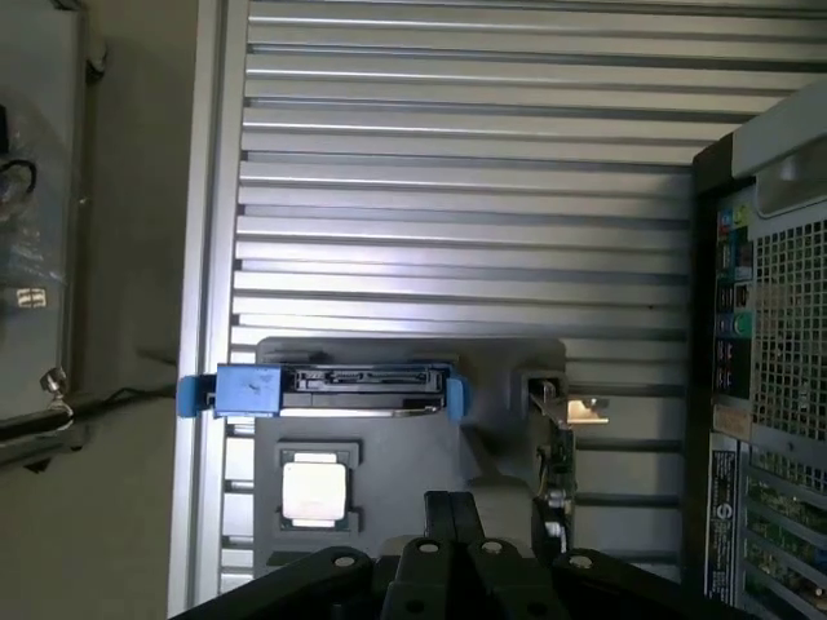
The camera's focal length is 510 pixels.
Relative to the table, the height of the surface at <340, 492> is 23 mm.
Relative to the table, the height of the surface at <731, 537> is 19 mm.
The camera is 362 mm above the table.
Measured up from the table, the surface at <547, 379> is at 41 mm.
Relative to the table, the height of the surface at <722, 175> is 46 mm.
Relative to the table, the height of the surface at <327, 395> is 156 mm.
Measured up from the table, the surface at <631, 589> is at 268 mm.
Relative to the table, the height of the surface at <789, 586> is 62 mm.
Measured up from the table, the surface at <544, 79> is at 0 mm.
